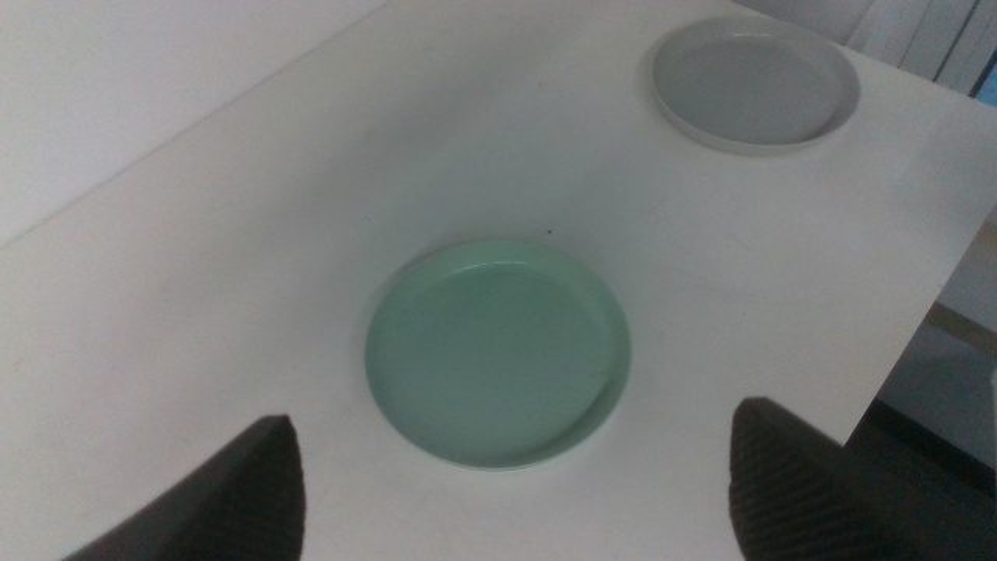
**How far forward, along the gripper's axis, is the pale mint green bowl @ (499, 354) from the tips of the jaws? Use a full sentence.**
The fingertips would come level with the pale mint green bowl @ (499, 354) after a forward move of 14.2 in.

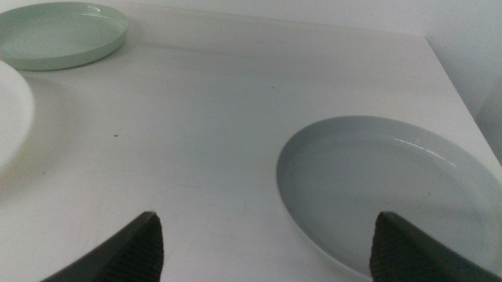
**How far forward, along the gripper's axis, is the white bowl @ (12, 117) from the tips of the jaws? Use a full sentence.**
The fingertips would come level with the white bowl @ (12, 117) after a forward move of 9.2 in.

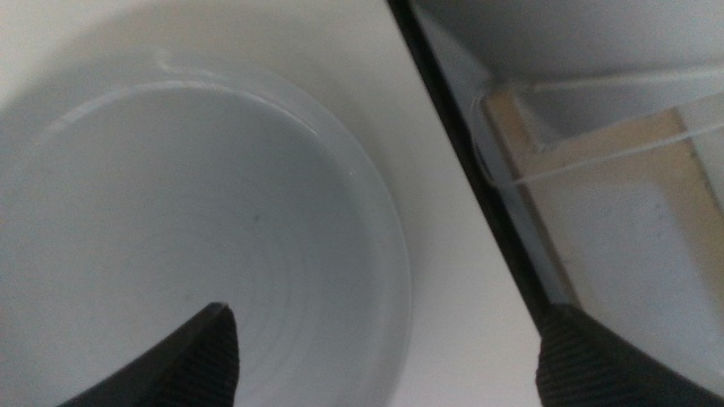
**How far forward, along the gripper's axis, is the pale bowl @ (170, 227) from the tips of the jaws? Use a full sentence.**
The fingertips would come level with the pale bowl @ (170, 227) after a forward move of 3.5 in.

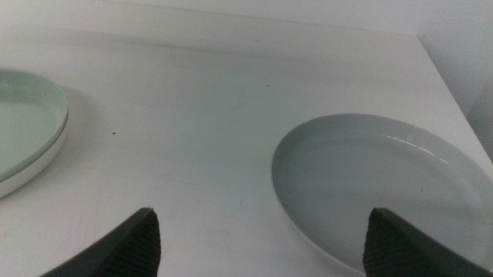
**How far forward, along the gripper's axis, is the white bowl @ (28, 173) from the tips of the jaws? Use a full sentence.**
The fingertips would come level with the white bowl @ (28, 173) after a forward move of 6.2 in.

